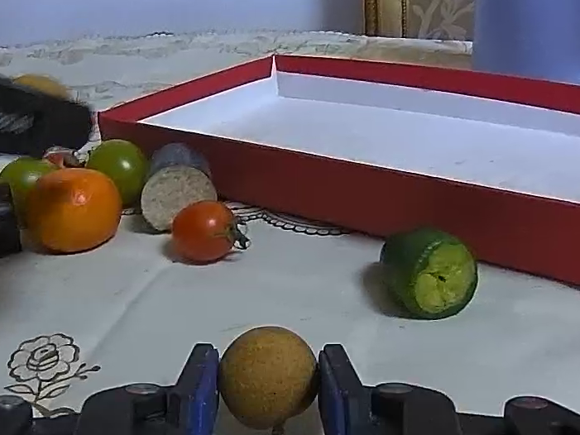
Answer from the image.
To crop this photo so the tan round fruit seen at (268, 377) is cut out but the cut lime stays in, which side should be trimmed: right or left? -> left
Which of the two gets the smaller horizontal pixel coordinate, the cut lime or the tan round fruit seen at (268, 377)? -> the tan round fruit
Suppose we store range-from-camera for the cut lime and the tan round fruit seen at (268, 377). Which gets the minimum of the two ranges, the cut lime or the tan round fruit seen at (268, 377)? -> the tan round fruit
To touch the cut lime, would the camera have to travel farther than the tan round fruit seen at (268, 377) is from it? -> yes
